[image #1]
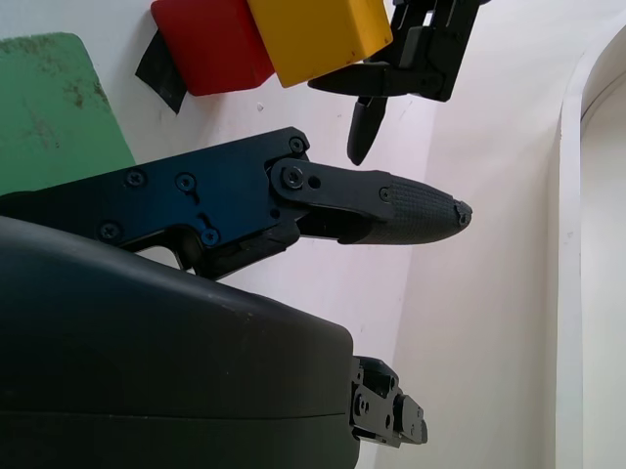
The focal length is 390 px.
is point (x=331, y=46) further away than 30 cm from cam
no
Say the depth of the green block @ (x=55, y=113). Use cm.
approx. 10.4 cm
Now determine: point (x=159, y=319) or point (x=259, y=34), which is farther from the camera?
point (x=259, y=34)
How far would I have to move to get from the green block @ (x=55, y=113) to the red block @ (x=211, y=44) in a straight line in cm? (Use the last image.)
approx. 9.8 cm
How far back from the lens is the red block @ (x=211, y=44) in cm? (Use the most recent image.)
approx. 18.1 cm
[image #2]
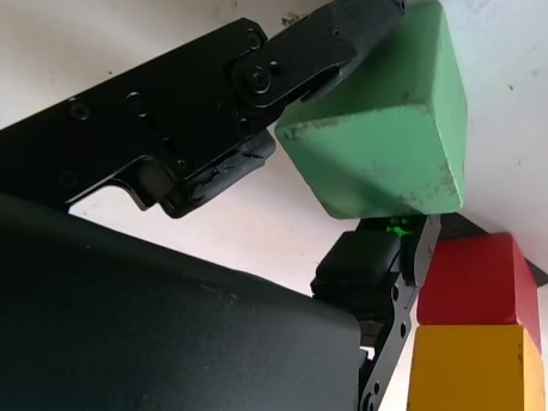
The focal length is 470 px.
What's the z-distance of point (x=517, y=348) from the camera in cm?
approx. 18.4 cm
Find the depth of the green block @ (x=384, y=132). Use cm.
approx. 12.7 cm
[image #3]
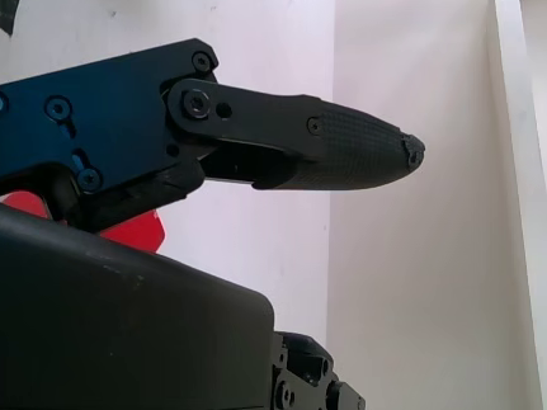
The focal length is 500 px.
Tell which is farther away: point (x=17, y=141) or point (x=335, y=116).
point (x=335, y=116)
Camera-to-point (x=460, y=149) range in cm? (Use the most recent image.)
approx. 70.9 cm
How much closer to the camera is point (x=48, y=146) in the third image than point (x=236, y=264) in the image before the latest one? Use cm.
25.7 cm
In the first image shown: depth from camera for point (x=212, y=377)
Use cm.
approx. 6.3 cm
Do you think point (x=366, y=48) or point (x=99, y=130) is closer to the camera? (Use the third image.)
point (x=99, y=130)
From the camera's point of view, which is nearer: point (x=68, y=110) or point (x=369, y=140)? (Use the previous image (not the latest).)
point (x=68, y=110)
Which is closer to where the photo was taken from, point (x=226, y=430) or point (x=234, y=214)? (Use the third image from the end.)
point (x=226, y=430)
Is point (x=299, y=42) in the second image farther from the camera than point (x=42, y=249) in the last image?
yes
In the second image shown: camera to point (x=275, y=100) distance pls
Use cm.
approx. 9.3 cm
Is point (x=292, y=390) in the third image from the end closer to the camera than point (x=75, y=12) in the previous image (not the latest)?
yes
